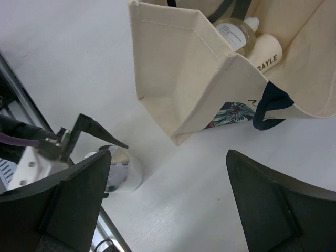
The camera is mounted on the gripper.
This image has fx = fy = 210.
**The cream lettered bottle near (265, 57) is how far from the camera? (in cm) A rough figure will do. Format: JSON**
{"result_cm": 41}

**What's the range from the camera to the surface at (73, 82)? (in cm) A rough figure will do. Format: JSON**
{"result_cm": 50}

**Tell me how far into the scene the amber bottle near (235, 32) sits, measured from the camera. (in cm) A rough figure will do. Format: JSON**
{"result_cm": 37}

**is the surface at (63, 46) further away than 20 centimeters from cam
Format: JSON**
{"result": true}

**Which would the camera see as farther away: the surface at (230, 215) or the surface at (151, 127)? Format: JSON**
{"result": "surface at (151, 127)"}

**Find the distance between the surface at (104, 39) and the camera. (in cm) A rough figure will do. Format: JSON**
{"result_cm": 53}

**Could you tell me how far apart the surface at (104, 39) and the cream lettered bottle near (265, 57) really are? (in cm) A rough figure will do. Format: JSON**
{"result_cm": 39}

**Report the depth value at the surface at (185, 56). (in cm) A rough figure will do. Format: JSON**
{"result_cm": 28}

